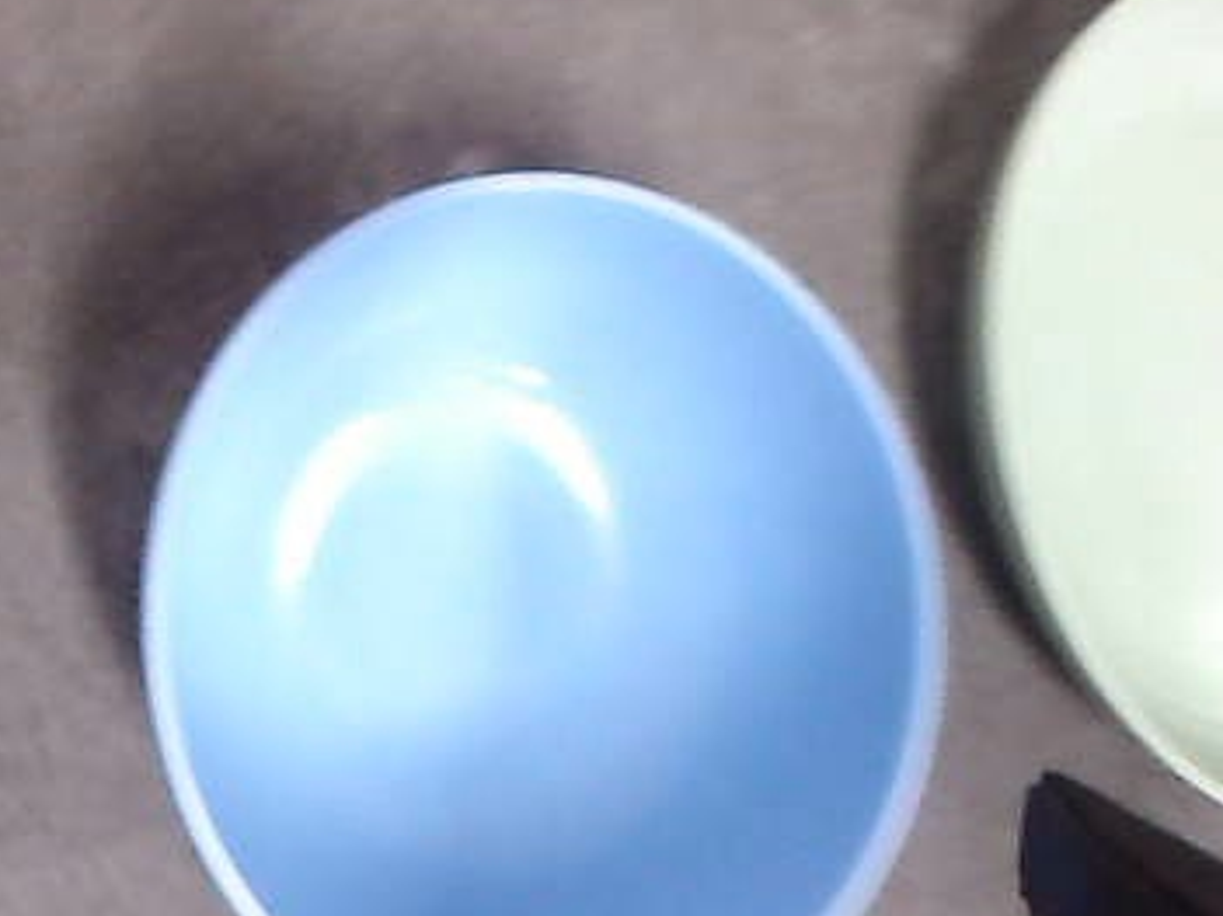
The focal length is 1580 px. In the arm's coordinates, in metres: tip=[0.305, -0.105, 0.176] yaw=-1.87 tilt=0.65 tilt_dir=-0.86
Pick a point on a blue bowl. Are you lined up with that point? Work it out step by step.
Blue bowl: at (545, 621)
Going straight down, the gripper lands at: (175, 788)
Gap right in the picture ~ 0.079 m
Gap up in the picture ~ 0.028 m
Picture right, in the arm's axes = (cos(yaw), sin(yaw)) = (cos(-1.87), sin(-1.87)) = (-0.295, -0.956)
Picture up, in the arm's axes = (-sin(yaw), cos(yaw)) = (0.956, -0.295)
Move = gap right * picture right + gap up * picture up = 0.079 * (-0.295, -0.956) + 0.028 * (0.956, -0.295) = (0.003, -0.084) m
Goal = tip + move = (0.305, -0.105) + (0.003, -0.084) = (0.308, -0.189) m
Distance to move = sqrt(0.003**2 + (-0.084)**2) = 0.084 m
Lined up (within 0.02 m)? 0.084 >= 0.02, so no
